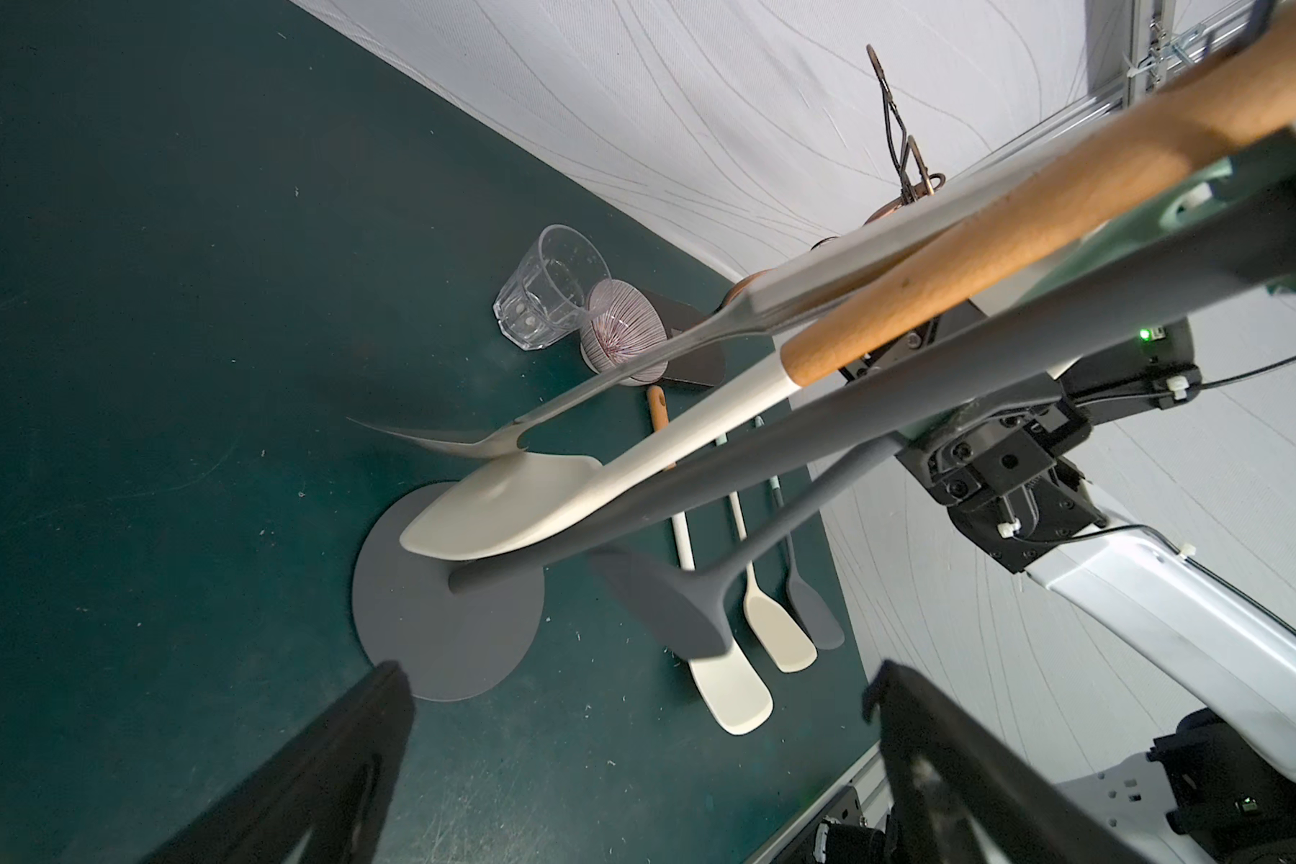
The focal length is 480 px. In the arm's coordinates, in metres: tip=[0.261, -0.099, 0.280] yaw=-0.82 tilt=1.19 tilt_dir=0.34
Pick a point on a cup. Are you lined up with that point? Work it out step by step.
Cup: pixel (543, 298)
Where the gripper would land, going straight down: (286, 720)
Gap right in the picture: about 0.078 m
Gap up in the picture: about 0.291 m
Picture right, in the arm's axes = (cos(yaw), sin(yaw)) = (cos(-0.82), sin(-0.82)) = (0.682, -0.731)
Picture up, in the arm's axes = (-sin(yaw), cos(yaw)) = (0.731, 0.682)
Move = gap right * picture right + gap up * picture up = 0.078 * (0.682, -0.731) + 0.291 * (0.731, 0.682) = (0.266, 0.141) m
New position = tip + move = (0.261, -0.099) + (0.266, 0.141) = (0.527, 0.042) m
Length of the move = sqrt(0.266^2 + 0.141^2) = 0.301 m
Lined up (within 0.02 m)? 0.301 >= 0.02, so no
